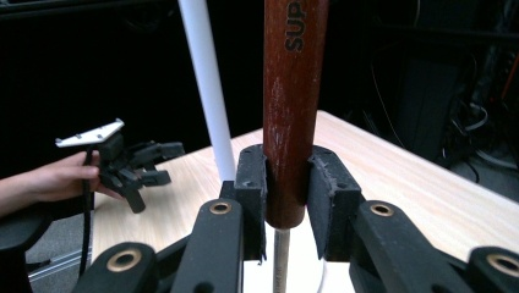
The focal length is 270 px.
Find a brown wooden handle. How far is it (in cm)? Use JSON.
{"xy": [296, 17], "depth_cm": 7.0}
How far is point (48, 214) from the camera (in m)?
0.444
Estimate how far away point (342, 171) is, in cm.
8.0
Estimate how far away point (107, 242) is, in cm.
42.9
